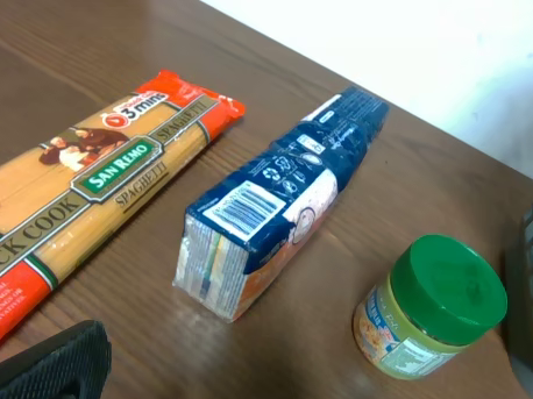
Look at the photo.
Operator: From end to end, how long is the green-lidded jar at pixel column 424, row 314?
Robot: Around 3.9 inches.
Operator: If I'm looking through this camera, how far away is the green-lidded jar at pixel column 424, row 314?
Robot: Around 8.5 inches.
